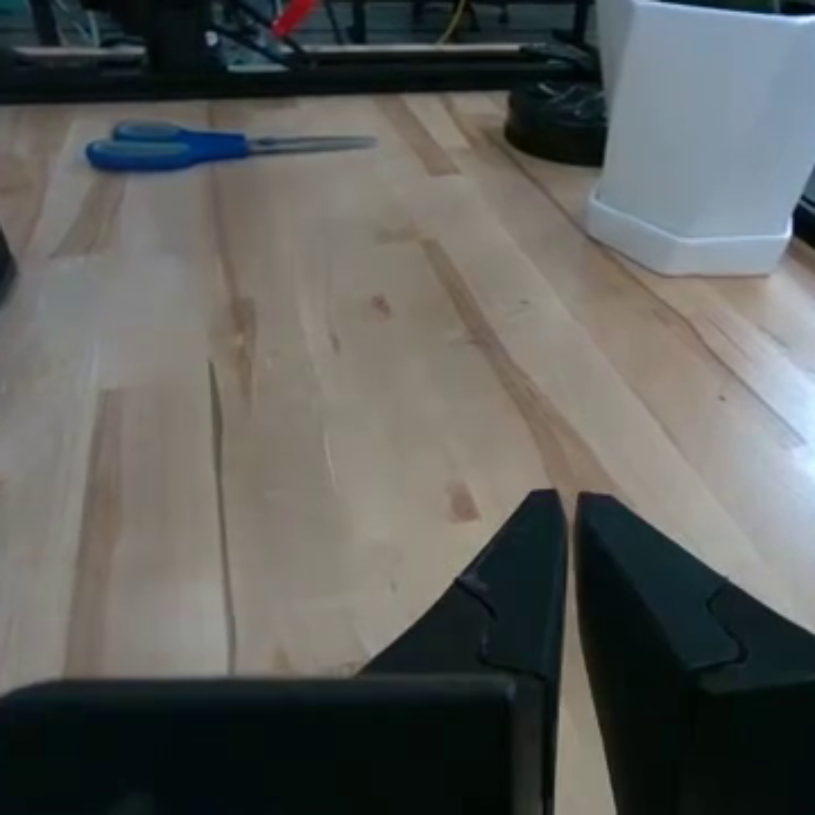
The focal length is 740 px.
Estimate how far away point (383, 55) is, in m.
0.702
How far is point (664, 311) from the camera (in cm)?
38.5
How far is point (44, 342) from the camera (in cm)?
32.6
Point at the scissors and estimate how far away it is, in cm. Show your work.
Position in the image: (146, 146)
Edge pixels: (87, 147), (372, 147)
Apparent size = 372 - 87 = 285 px
Physical size ~ 19.0 cm
Depth = focal length * physical size / apparent size = 740 * 19.0 / 285 = 49.3 cm
